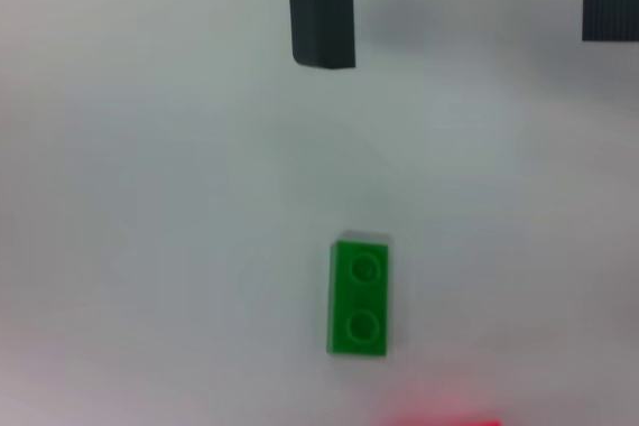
(1) For my lab report, what is the width of the green block?
Solution: Looks like 0.7 inches.
(2) So how long's the green block?
Solution: Roughly 1.4 inches at its longest.
